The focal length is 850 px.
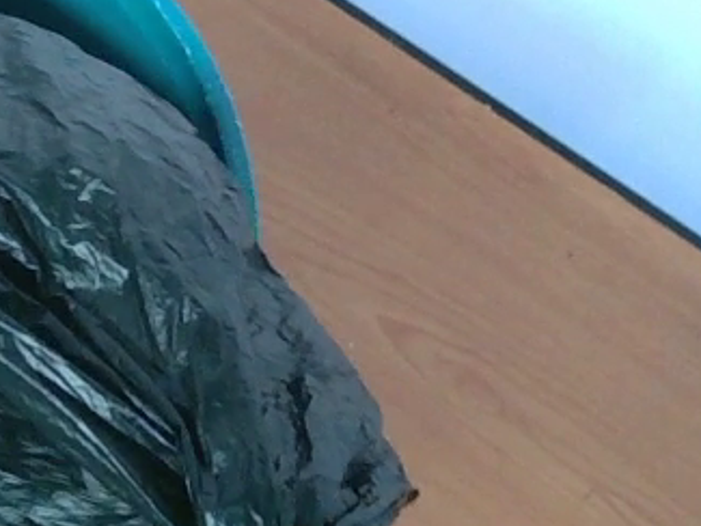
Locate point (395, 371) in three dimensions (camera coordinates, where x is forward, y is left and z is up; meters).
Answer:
(0.484, -0.024, -0.061)

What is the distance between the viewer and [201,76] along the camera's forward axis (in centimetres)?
21.2

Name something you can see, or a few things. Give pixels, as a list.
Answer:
- trash bag (106, 289)

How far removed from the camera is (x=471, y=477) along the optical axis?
46.8 centimetres

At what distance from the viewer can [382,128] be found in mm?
566

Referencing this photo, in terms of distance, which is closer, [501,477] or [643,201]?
[501,477]

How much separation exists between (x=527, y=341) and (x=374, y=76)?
0.681 feet

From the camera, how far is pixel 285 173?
52.6cm

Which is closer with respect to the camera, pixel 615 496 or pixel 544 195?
pixel 615 496

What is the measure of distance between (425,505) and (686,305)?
0.763ft

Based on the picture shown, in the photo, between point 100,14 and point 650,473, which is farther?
point 650,473

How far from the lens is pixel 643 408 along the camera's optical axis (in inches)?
20.55

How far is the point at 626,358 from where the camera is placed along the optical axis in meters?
0.54

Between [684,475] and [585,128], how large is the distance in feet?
0.78

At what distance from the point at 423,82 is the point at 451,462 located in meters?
0.27

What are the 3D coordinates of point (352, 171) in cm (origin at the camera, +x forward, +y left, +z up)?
(54.2, -0.1, 5.9)

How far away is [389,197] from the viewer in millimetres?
541

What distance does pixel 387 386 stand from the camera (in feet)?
1.57
